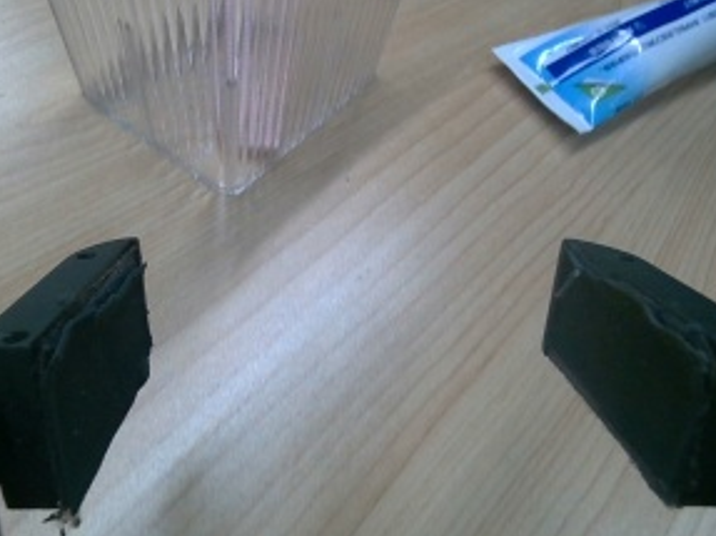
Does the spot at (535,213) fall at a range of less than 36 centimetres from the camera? yes
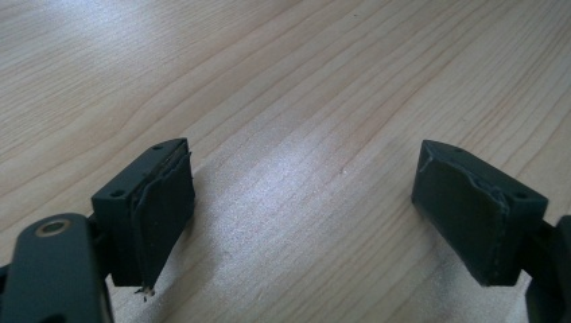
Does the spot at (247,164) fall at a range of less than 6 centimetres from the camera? no
